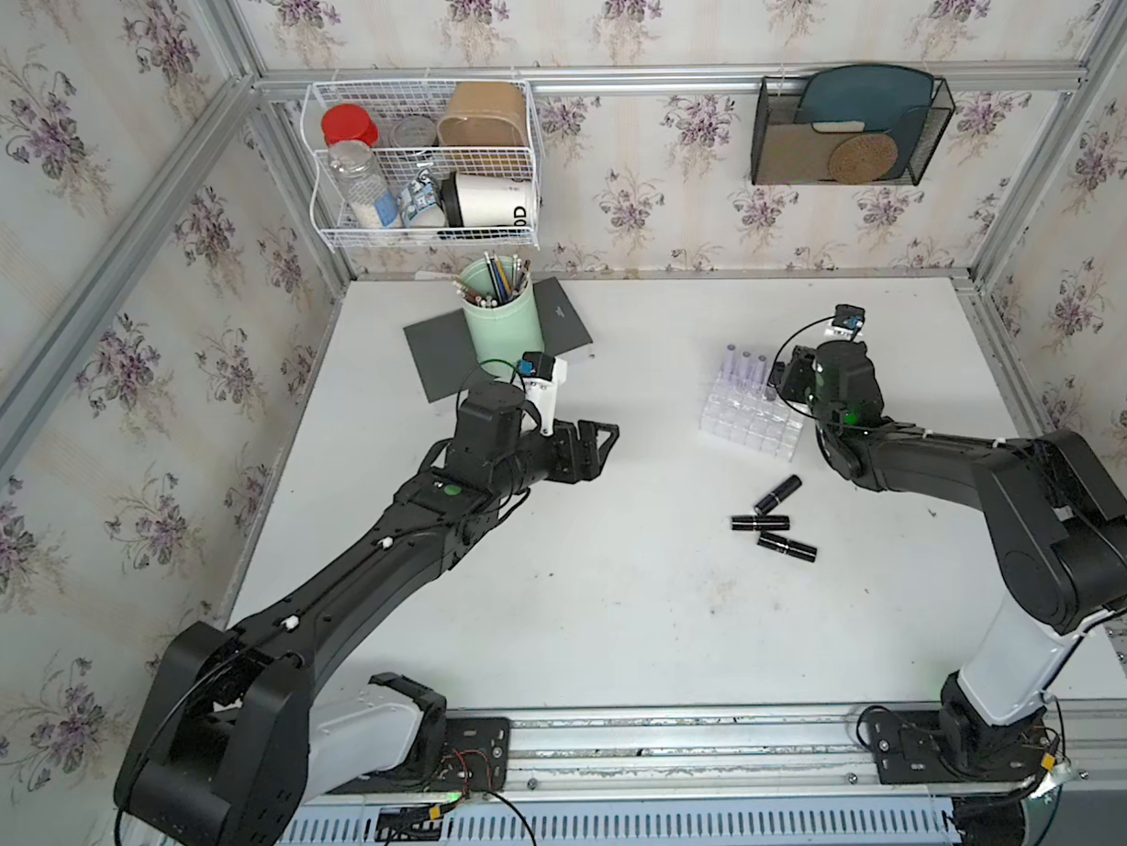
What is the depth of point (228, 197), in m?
0.921
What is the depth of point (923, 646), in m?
0.843
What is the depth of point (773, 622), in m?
0.849
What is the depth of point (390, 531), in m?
0.553
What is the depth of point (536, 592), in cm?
87.9
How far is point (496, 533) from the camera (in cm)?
73.0
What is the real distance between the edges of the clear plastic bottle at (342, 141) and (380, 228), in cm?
12.4
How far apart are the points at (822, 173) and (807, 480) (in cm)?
45.9
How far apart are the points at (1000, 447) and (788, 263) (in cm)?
74.1
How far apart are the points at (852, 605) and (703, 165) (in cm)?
69.8
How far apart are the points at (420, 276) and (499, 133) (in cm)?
41.6
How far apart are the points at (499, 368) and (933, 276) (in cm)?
82.6
